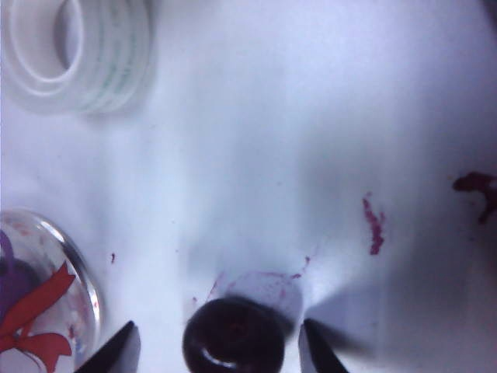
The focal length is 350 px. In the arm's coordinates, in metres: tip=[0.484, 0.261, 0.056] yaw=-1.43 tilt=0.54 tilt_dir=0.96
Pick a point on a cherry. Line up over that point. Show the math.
Cherry: pixel (232, 339)
Spot straight below the gripper: (219, 322)
Gap right in the picture ≈ 0.005 m
Gap up in the picture ≈ -0.003 m
Picture right, in the arm's axes = (cos(yaw), sin(yaw)) = (cos(-1.43), sin(-1.43)) = (0.140, -0.990)
Picture up, in the arm's axes = (-sin(yaw), cos(yaw)) = (0.990, 0.140)
Move = gap right · picture right + gap up · picture up = 0.005 · (0.140, -0.990) + (-0.003) · (0.990, 0.140) = (-0.002, -0.005) m
Goal = tip + move = (0.484, 0.261) + (-0.002, -0.005) = (0.482, 0.256) m
Distance to move = √((-0.002)² + (-0.005)²) = 0.005 m
Lined up before the move (within 0.02 m)? 0.005 < 0.02, so yes
